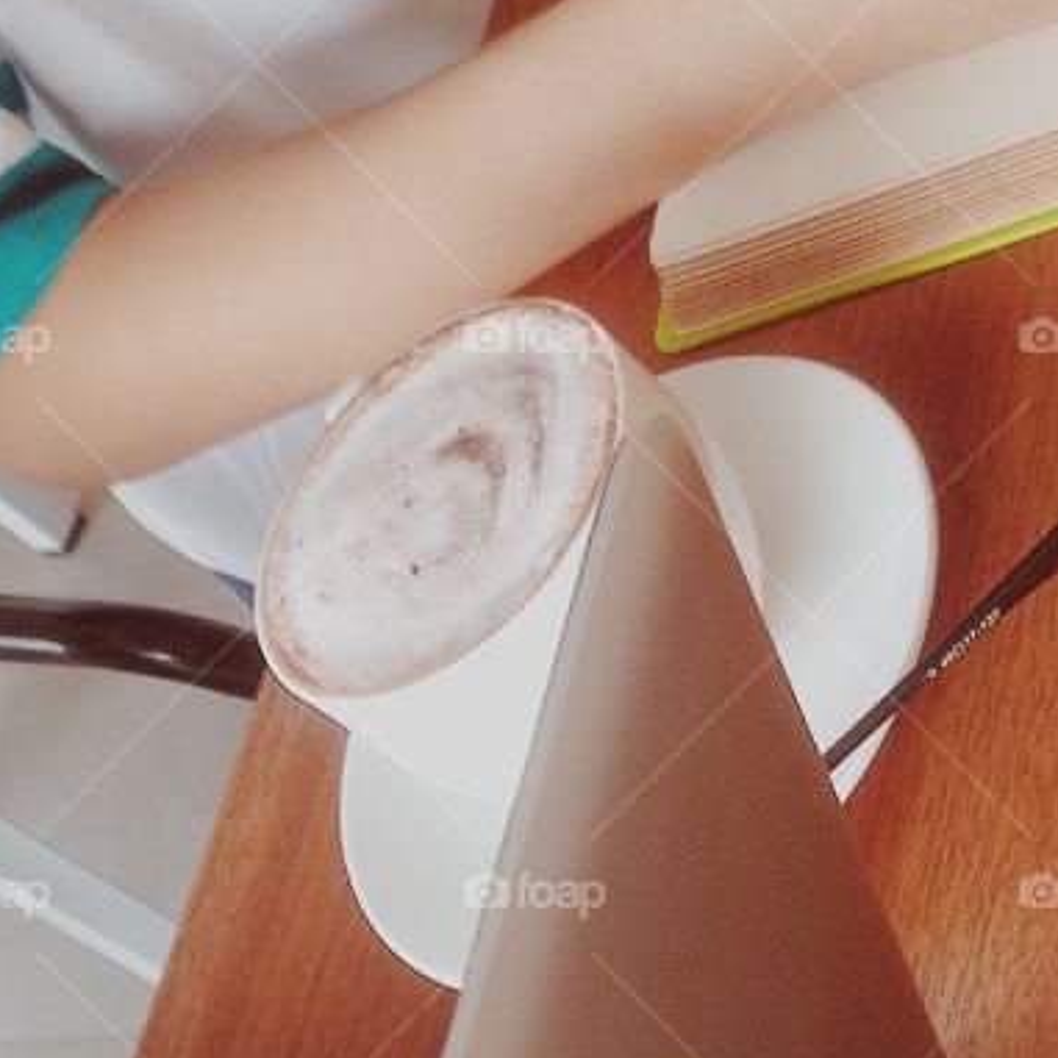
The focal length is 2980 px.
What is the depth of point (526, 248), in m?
0.588
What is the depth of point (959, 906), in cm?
47.9
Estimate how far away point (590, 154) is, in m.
0.568
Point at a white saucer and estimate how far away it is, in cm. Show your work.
Location: (812, 603)
Edge pixels: (370, 923), (912, 440)
Apparent span = √((912 - 370)² + (923 - 440)²) = 726 px
Actual span ≈ 12.5 cm
Distance = focal length × actual span / apparent span = 2980 × 12.5 / 726 = 51.3 cm
